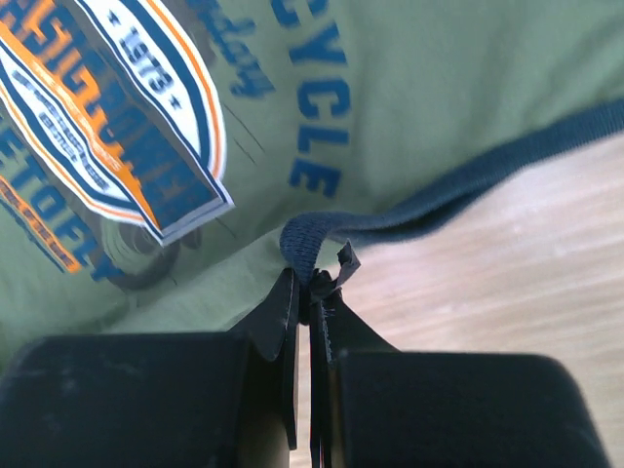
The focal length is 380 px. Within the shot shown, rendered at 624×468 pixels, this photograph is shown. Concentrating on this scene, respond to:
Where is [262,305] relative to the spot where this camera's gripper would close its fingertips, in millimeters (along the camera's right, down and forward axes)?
(-11, 1, -47)

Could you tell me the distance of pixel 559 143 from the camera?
18.5 cm

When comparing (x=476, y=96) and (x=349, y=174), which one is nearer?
(x=476, y=96)

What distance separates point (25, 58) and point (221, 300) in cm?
17.8

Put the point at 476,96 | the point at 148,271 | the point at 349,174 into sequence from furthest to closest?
the point at 148,271 → the point at 349,174 → the point at 476,96

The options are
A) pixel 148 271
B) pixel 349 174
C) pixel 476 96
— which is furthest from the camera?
pixel 148 271

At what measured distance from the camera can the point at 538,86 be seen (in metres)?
0.179

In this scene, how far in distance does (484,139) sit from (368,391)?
18.5 cm

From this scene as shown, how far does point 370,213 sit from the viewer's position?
8.55 inches

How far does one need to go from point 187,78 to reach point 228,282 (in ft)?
0.375

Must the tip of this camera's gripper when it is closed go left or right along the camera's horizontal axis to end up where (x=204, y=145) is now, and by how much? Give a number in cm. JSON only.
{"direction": "left", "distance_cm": 6.0}

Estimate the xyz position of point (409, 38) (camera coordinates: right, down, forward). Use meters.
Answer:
(0.046, -0.094, 0.182)

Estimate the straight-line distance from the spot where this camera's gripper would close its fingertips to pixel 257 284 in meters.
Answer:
0.060

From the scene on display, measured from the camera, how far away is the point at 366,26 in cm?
18.3

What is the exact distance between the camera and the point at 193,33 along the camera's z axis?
0.199 m

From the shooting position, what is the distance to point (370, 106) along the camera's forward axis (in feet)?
0.645

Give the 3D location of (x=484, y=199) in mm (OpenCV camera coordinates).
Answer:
(91, -18, 203)

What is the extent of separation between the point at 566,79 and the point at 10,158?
325 mm

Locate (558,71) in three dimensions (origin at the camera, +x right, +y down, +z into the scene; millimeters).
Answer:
(114, -75, 176)

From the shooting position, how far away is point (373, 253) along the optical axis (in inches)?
8.94

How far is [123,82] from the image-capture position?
215 mm

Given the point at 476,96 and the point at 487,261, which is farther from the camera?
the point at 487,261

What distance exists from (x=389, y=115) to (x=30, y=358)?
0.189 meters

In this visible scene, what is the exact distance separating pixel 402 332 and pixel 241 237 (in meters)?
0.119

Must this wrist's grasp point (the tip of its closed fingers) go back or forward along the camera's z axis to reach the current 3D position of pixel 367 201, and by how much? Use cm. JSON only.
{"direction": "forward", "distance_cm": 6.6}

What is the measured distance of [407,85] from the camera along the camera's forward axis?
19.0 centimetres
